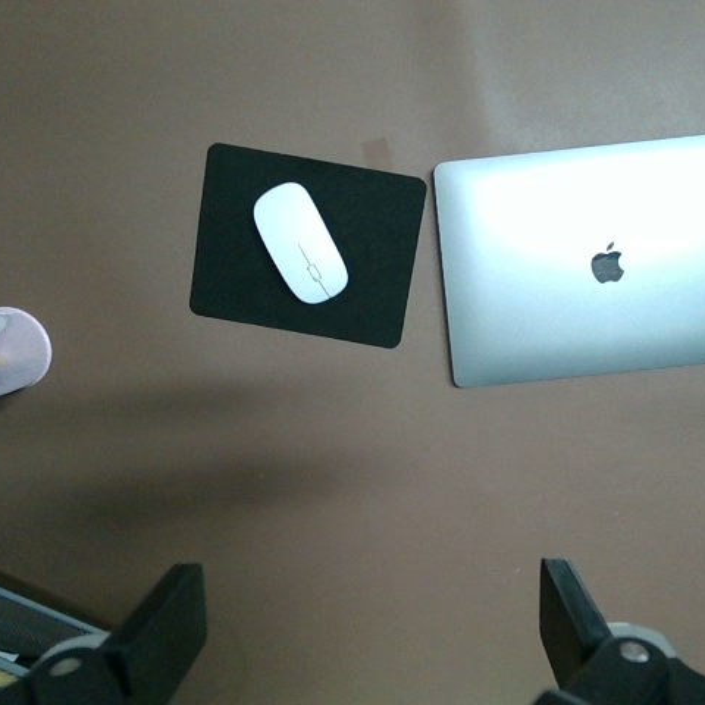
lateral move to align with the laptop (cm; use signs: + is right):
18
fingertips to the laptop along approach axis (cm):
37
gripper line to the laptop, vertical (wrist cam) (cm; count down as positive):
-12
